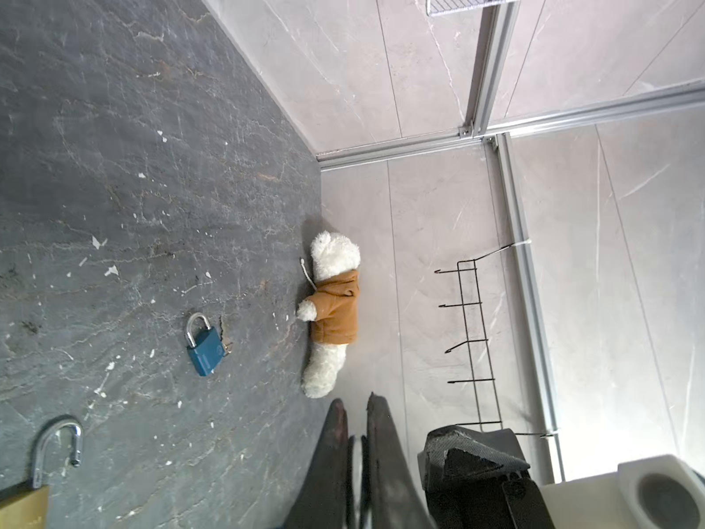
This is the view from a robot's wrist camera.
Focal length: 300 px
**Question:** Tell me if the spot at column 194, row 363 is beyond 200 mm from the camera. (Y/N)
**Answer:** Y

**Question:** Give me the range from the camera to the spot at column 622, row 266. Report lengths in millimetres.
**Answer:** 616 mm

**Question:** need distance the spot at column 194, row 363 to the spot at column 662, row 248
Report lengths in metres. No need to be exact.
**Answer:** 0.88 m

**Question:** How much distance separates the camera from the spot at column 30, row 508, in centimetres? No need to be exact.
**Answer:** 19 cm

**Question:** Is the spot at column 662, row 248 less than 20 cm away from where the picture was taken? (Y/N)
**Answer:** N

